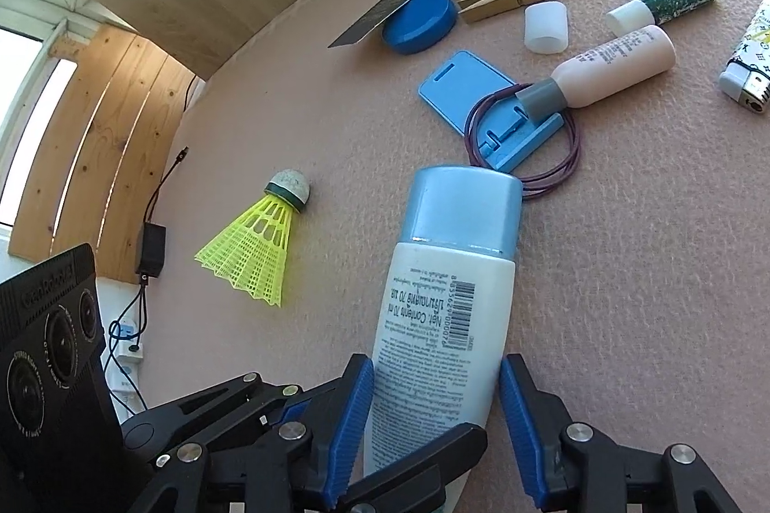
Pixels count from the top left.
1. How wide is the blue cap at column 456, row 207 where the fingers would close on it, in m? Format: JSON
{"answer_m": 0.039}
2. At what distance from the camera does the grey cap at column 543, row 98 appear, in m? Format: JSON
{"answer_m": 0.124}
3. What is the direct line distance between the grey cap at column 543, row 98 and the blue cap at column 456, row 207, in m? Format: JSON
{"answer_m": 0.059}
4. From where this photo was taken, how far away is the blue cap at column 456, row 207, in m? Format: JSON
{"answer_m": 0.117}
